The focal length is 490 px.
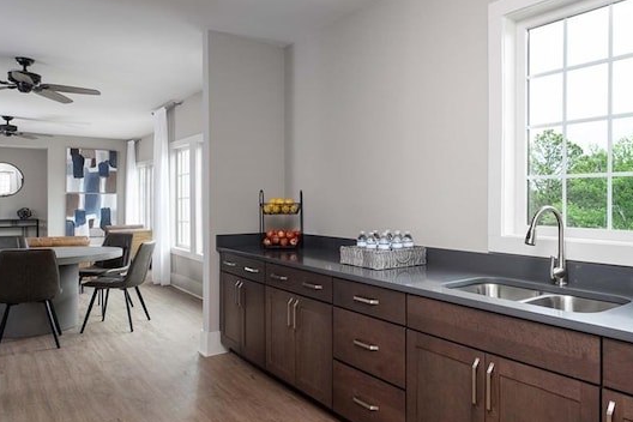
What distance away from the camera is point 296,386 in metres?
2.92

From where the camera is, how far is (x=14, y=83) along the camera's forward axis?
14.9ft

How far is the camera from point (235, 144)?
13.0ft

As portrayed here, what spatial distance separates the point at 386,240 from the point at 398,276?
0.36 metres

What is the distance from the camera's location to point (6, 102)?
256 inches

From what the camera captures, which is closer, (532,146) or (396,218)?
(532,146)

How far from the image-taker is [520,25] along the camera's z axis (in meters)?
2.47

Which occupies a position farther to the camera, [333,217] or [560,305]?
[333,217]

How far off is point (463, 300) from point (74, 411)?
2.30 metres

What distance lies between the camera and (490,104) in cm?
250

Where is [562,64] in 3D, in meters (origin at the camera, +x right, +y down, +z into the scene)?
(1.17, -0.70, 2.33)

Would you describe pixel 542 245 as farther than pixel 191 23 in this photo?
No

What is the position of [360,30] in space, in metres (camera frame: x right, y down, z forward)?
(0.31, -1.26, 3.44)

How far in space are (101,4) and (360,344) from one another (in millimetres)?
2880

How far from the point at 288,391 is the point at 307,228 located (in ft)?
4.62

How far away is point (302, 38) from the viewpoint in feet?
13.2

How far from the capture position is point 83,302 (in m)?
5.93

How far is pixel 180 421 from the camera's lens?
2638mm

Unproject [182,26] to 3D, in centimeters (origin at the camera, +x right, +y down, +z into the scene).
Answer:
(-105, -144, 385)

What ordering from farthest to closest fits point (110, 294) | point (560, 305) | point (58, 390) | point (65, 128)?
point (65, 128)
point (110, 294)
point (58, 390)
point (560, 305)

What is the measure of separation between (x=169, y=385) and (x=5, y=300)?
1.74m

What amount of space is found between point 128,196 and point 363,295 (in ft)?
27.8

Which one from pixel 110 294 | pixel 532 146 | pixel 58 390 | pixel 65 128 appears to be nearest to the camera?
pixel 532 146
